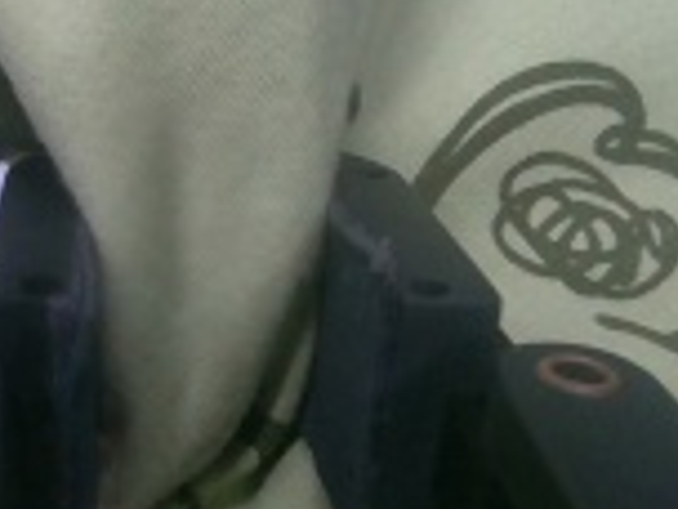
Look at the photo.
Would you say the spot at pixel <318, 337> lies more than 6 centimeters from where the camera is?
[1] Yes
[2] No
1

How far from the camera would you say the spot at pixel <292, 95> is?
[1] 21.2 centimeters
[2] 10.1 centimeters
2

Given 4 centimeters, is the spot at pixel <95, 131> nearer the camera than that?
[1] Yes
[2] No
2

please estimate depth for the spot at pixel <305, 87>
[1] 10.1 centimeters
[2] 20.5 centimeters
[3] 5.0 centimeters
1

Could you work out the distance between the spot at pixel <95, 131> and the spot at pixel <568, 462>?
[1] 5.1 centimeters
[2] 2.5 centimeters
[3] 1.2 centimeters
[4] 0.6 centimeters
1

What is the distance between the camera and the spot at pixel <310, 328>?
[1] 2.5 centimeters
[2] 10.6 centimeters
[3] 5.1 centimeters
2

